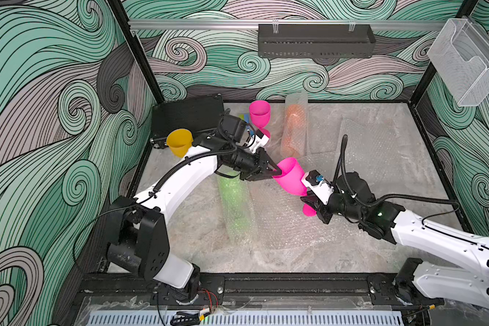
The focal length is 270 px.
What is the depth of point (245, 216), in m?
0.796
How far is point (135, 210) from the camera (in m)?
0.461
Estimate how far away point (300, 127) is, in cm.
106.2
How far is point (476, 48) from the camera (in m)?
0.843
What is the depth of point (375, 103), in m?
1.237
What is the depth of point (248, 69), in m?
1.159
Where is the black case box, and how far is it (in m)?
(204, 114), 1.204 m
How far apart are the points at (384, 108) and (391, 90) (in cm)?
9.9
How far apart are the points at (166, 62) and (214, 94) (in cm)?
23.8
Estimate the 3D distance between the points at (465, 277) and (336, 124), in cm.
69.1
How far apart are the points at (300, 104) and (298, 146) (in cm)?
20.2
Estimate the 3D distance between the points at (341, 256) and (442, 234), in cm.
38.2
